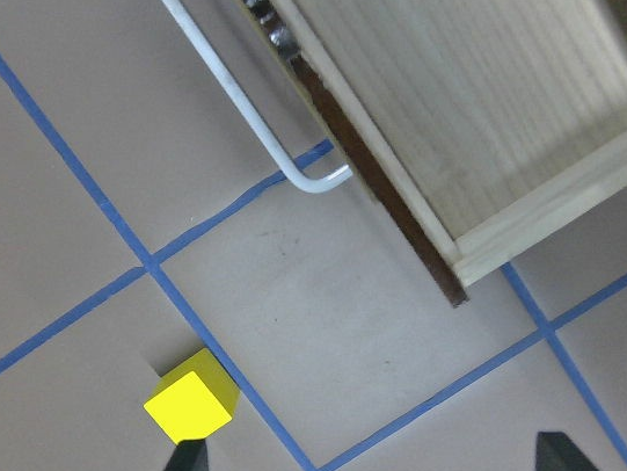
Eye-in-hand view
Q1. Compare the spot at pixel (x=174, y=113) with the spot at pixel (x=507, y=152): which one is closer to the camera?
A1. I'd say the spot at pixel (x=507, y=152).

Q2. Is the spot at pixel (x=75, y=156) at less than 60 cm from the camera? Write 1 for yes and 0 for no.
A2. 1

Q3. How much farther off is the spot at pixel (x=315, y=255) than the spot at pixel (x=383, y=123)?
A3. Estimated 13.5 cm.

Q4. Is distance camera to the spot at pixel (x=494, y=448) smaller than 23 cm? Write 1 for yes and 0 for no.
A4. 0

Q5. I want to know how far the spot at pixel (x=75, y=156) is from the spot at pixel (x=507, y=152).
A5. roughly 32.4 cm

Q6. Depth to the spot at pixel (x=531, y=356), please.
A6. Somewhere near 45.9 cm.

